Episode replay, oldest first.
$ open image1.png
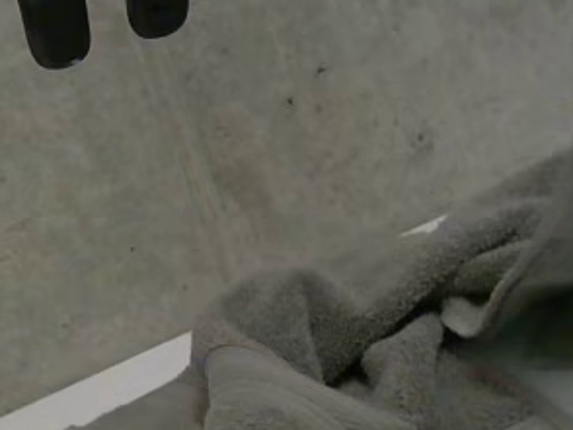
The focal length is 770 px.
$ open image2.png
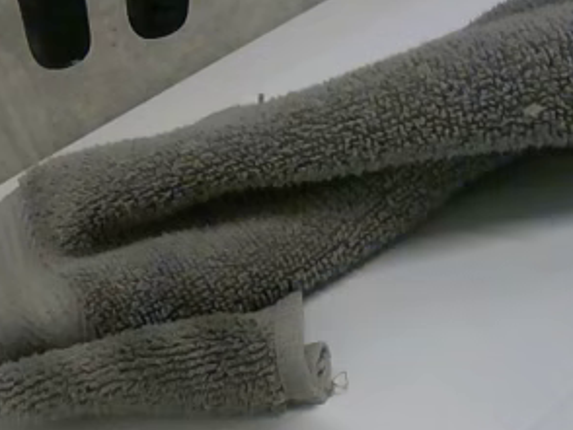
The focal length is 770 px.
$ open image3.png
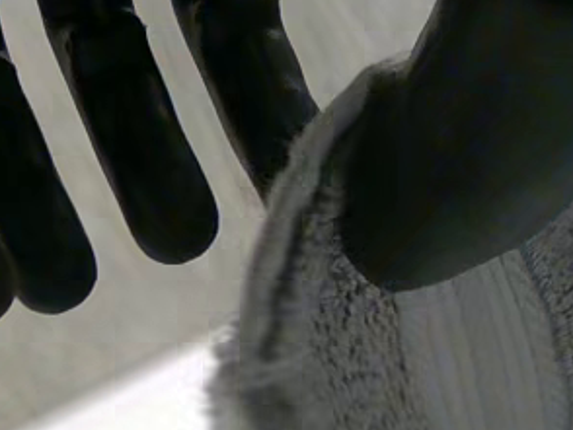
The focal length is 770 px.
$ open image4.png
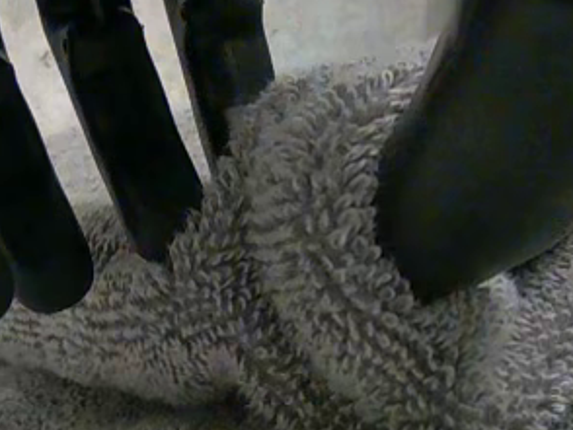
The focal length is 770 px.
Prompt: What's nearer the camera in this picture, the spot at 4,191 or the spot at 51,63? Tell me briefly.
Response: The spot at 4,191, by the look of it.

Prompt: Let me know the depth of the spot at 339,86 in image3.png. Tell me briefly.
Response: Close to 77.1cm.

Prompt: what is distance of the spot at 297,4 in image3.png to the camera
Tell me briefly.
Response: Somewhere near 74.8cm.

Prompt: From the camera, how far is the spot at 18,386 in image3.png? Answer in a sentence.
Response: It's 63.4cm away.

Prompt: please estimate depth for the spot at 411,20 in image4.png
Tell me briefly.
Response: Estimated at 122.1cm.

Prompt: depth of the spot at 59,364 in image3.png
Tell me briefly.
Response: About 65.0cm.

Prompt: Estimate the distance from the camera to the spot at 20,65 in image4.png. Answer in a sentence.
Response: Its depth is about 73.3cm.

